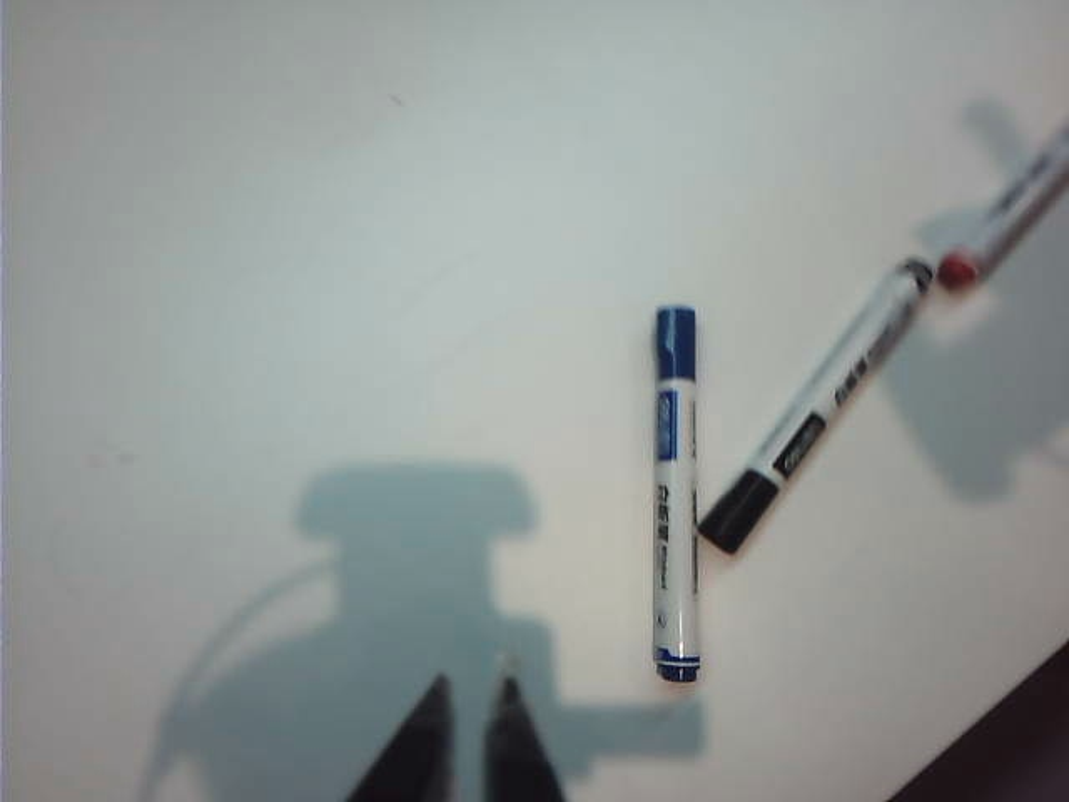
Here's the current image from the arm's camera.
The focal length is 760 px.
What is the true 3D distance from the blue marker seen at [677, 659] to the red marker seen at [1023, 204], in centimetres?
Approximately 23.4 centimetres.
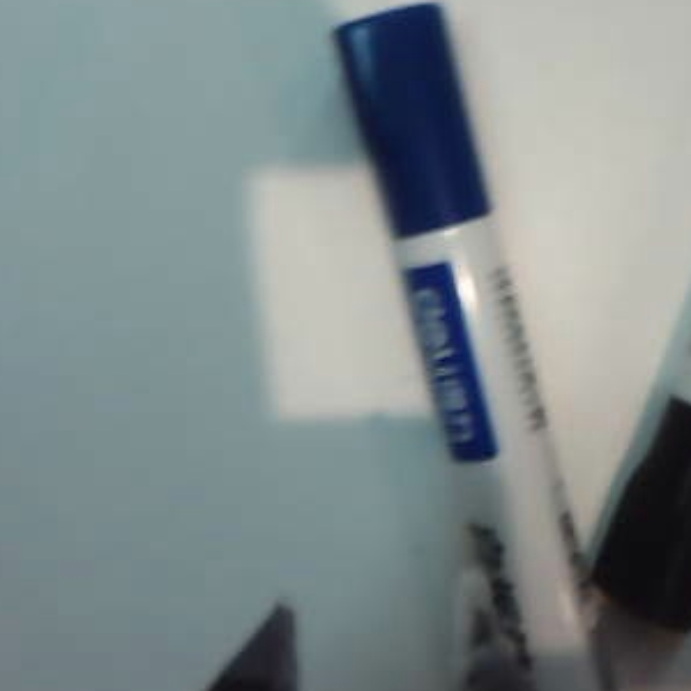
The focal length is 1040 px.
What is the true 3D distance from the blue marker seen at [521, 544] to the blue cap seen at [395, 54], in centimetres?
Approximately 7.3 centimetres.
